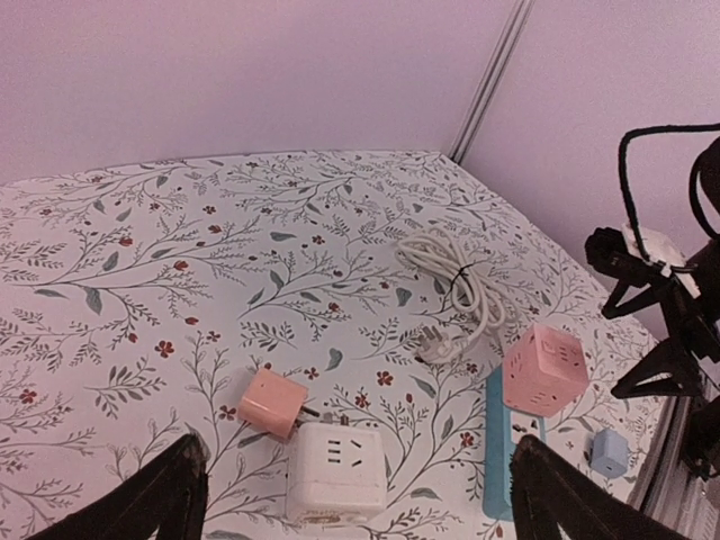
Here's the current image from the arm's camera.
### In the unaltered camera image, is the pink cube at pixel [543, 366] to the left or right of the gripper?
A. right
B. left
A.

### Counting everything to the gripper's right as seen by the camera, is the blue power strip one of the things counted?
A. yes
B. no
A.

